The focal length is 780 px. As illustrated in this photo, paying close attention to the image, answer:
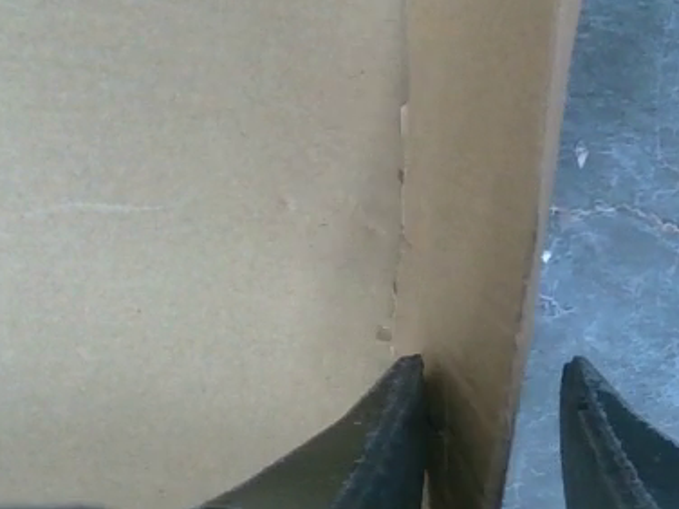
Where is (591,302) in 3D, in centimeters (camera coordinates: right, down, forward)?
(6.0, 1.1, 17.7)

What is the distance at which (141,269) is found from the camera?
0.165 m

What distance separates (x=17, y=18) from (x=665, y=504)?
137 millimetres

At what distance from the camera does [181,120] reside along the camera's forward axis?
0.525 feet

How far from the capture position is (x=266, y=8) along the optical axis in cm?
15.7

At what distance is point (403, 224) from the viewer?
16.8 centimetres

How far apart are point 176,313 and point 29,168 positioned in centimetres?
3.7

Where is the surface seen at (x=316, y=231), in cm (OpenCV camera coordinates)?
(-0.4, -0.5, 16.7)

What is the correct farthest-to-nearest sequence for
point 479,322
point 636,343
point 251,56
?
point 636,343 > point 251,56 > point 479,322

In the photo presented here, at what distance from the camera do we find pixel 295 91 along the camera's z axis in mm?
161

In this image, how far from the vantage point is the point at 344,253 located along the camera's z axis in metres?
0.169

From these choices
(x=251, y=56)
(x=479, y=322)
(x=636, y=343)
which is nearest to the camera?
(x=479, y=322)

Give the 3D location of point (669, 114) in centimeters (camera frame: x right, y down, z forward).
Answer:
(7.5, -3.2, 16.9)

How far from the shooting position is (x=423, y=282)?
0.504ft

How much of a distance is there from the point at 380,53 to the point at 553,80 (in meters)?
0.056

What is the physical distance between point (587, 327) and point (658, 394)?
0.092 ft

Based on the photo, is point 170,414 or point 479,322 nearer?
point 479,322

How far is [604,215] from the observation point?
17.3 centimetres

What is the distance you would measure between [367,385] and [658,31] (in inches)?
4.03

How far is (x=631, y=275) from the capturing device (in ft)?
0.580

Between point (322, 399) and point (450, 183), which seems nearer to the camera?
point (450, 183)

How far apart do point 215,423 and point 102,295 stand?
35 mm

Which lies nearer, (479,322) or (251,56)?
(479,322)
